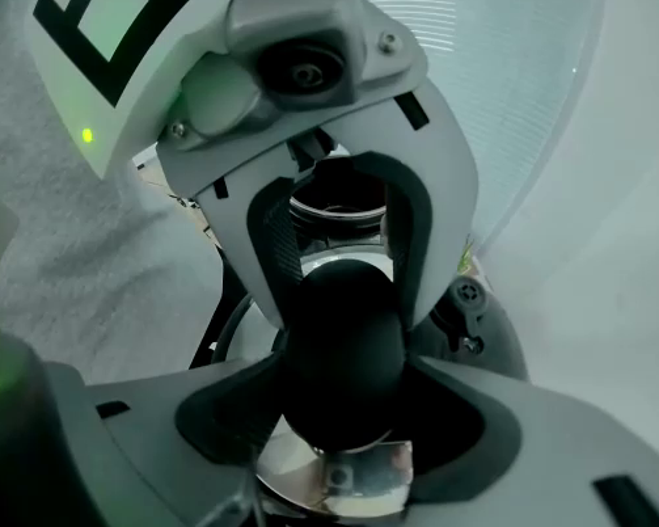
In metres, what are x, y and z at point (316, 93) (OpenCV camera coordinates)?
(-0.005, -0.057, 0.055)

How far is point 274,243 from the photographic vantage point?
10.9 centimetres

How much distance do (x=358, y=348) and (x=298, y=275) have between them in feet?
0.20

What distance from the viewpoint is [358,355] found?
78 millimetres

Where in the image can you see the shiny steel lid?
(336,473)

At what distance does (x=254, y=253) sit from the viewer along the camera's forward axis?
10.1cm

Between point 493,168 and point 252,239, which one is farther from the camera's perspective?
point 493,168

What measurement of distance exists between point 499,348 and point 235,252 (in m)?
0.16

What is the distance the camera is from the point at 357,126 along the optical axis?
0.07 metres

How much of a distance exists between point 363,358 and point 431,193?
75 millimetres

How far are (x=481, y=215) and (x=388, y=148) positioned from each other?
0.77 metres

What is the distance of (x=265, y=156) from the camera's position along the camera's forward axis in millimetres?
77

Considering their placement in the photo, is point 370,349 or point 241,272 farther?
point 241,272

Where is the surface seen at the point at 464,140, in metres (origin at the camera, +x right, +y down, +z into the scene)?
(0.052, -0.049, 0.061)

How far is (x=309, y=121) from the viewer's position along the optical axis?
0.07 m

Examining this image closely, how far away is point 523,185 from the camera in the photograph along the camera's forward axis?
0.43 meters

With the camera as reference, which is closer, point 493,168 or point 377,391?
point 377,391

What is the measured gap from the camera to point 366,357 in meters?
0.08
